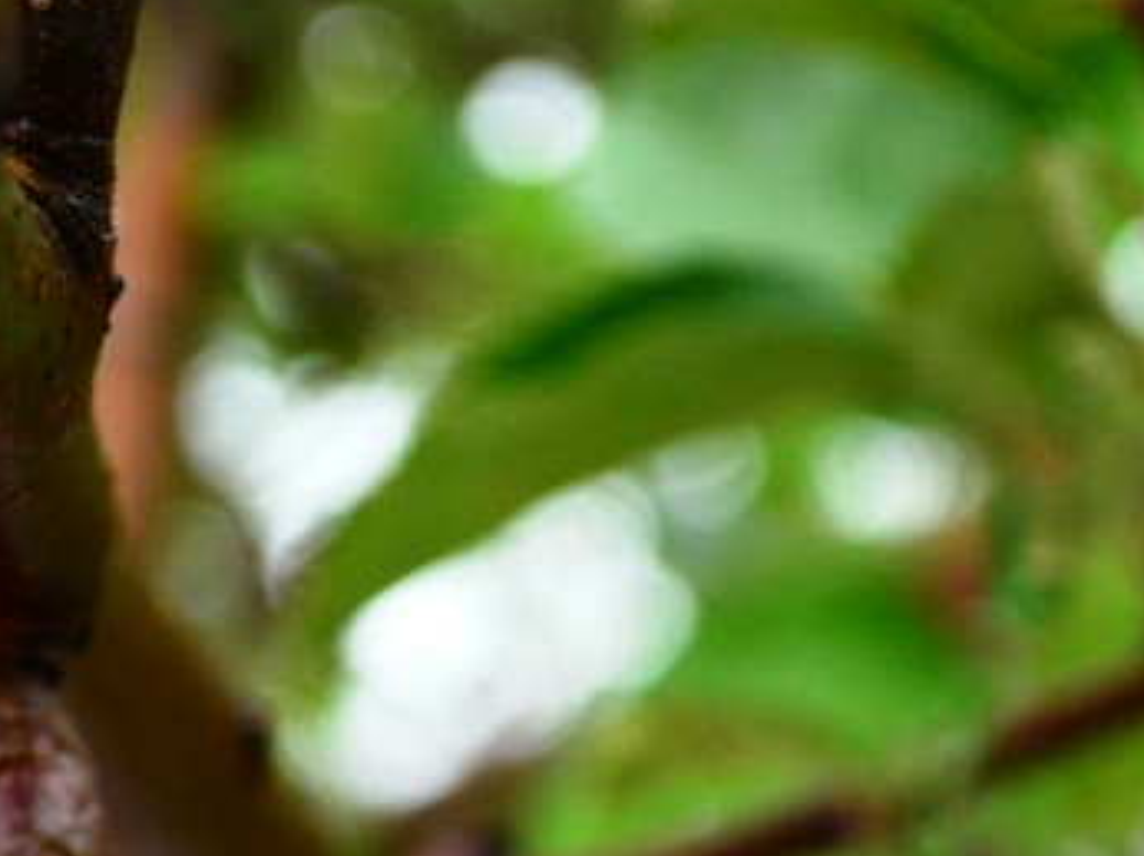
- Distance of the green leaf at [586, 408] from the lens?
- 535 millimeters
